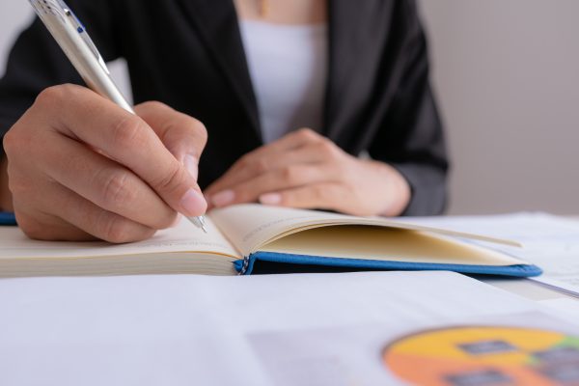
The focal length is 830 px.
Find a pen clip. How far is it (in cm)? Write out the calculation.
Location: (85, 38)
Opposite edges: (66, 8), (109, 74)
Size in pixels = √((109 − 66)² + (74 − 8)²) = 79 px
Actual size ≈ 3.5 cm
Distance = focal length × actual size / size in pixels = 830 × 3.5 / 79 = 36.8 cm
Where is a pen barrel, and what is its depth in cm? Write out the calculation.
Location: (86, 62)
Opposite edges: (45, 14), (131, 113)
Size in pixels = √((131 − 45)² + (113 − 14)²) = 131 px
Actual size ≈ 5.8 cm
Distance = focal length × actual size / size in pixels = 830 × 5.8 / 131 = 36.7 cm
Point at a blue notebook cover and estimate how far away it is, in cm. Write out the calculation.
Location: (371, 263)
Opposite edges: (237, 261), (541, 272)
Size in pixels = √((541 − 237)² + (272 − 261)²) = 304 px
Actual size ≈ 13.1 cm
Distance = focal length × actual size / size in pixels = 830 × 13.1 / 304 = 35.8 cm
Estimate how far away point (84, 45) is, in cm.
36.2
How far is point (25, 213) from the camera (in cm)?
39.2
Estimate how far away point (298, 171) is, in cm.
51.5
